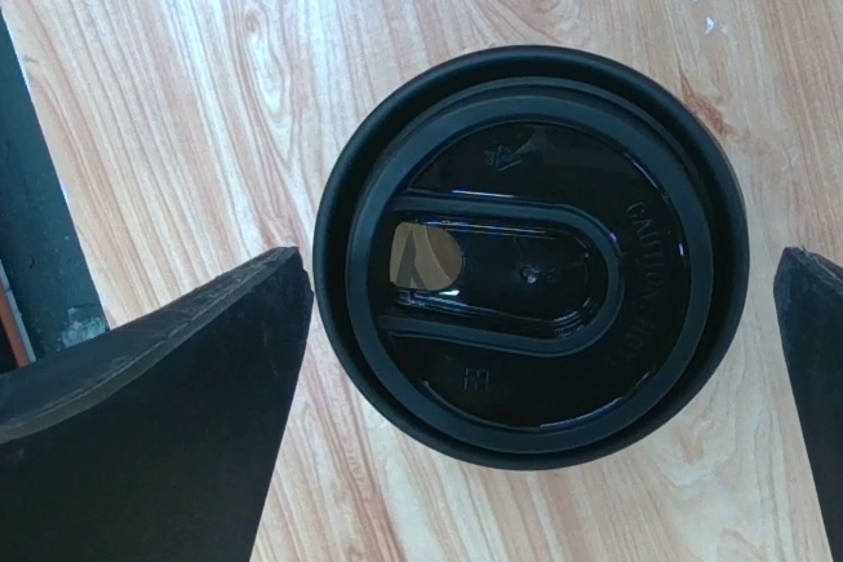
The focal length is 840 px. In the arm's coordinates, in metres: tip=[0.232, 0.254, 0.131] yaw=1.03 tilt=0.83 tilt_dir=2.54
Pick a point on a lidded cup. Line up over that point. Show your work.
Lidded cup: at (529, 282)
Going straight down, the gripper lands at: (536, 258)
Gap right in the image ~ -0.002 m
Gap up in the image ~ -0.005 m
Image right, in the arm's axes = (cos(yaw), sin(yaw)) = (cos(1.03), sin(1.03)) = (0.515, 0.857)
Image up, in the arm's axes = (-sin(yaw), cos(yaw)) = (-0.857, 0.515)
Move = gap right * image right + gap up * image up = -0.002 * (0.515, 0.857) + (-0.005) * (-0.857, 0.515) = (0.003, -0.004) m
New position = tip + move = (0.232, 0.254) + (0.003, -0.004) = (0.235, 0.250) m
Distance to move = sqrt(0.003**2 + (-0.004)**2) = 0.005 m
Already lined up (within 0.02 m)? 0.005 < 0.02, so yes
